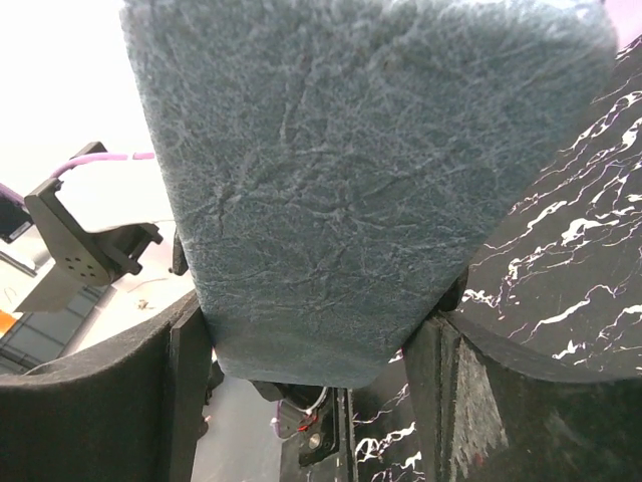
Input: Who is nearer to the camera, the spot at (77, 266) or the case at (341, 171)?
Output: It's the case at (341, 171).
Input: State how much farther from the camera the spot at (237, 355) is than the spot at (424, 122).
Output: 8.2 cm, approximately.
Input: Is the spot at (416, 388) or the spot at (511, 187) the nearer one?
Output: The spot at (511, 187) is the nearer one.
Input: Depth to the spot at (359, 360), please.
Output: The spot at (359, 360) sits about 14.2 cm away.
